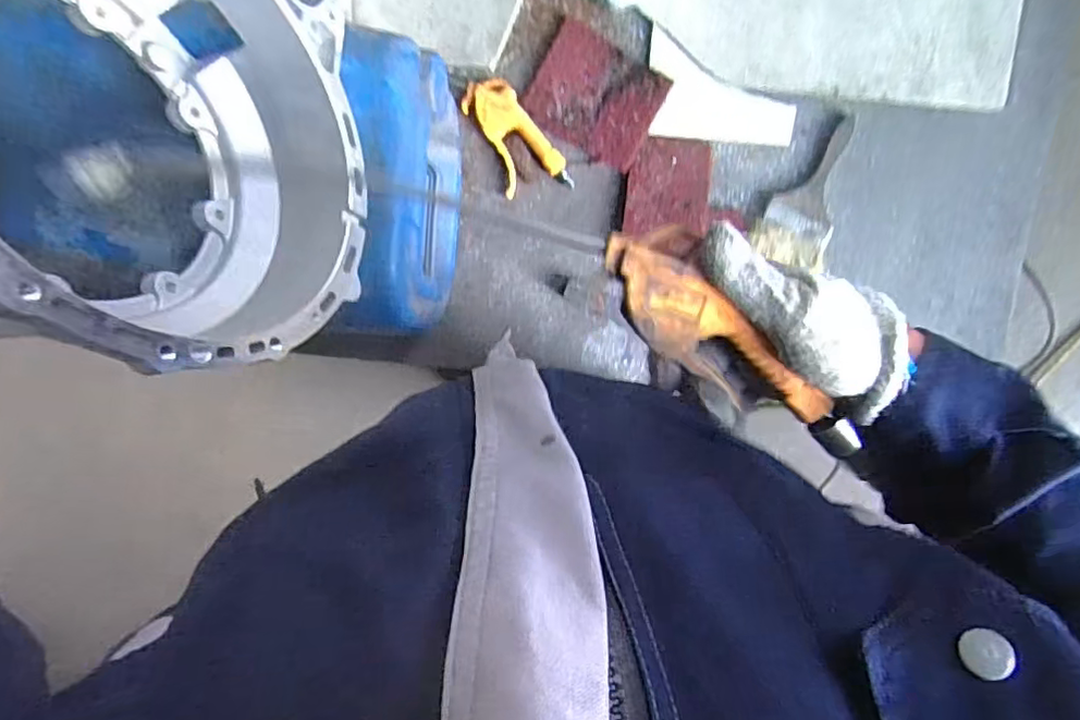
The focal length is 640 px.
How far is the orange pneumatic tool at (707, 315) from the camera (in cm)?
32.8
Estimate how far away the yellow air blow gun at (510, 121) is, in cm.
79.6
